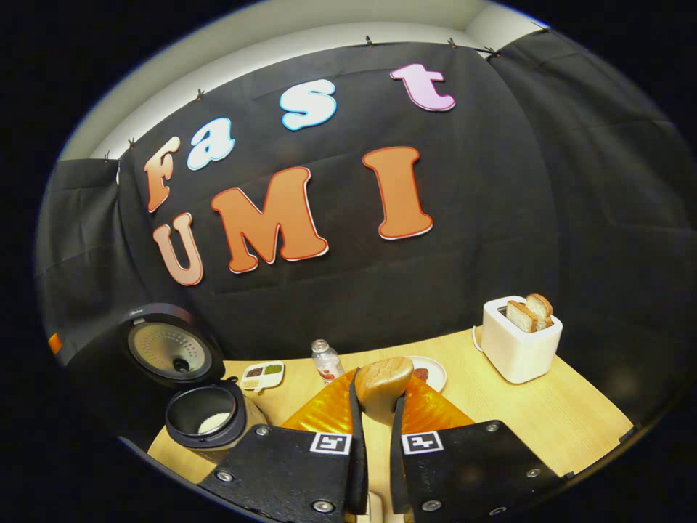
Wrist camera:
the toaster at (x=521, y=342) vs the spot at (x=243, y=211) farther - the spot at (x=243, y=211)
